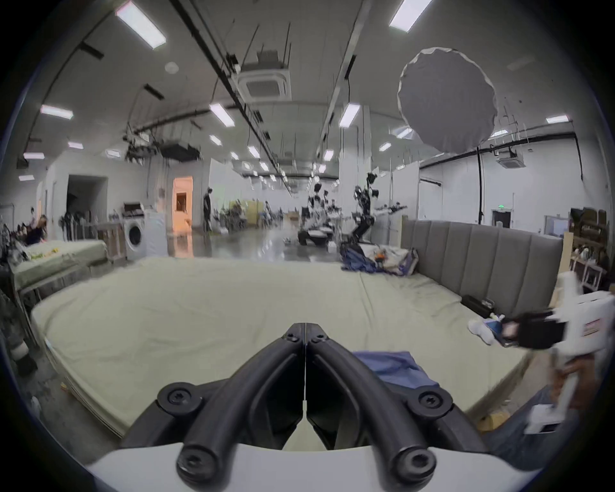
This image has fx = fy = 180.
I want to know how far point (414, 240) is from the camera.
I'd say 1.09 meters.

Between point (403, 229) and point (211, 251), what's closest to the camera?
Pretty sure it's point (403, 229).

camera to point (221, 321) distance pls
0.48 meters or so.

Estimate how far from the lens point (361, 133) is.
Maybe 5.69 meters.

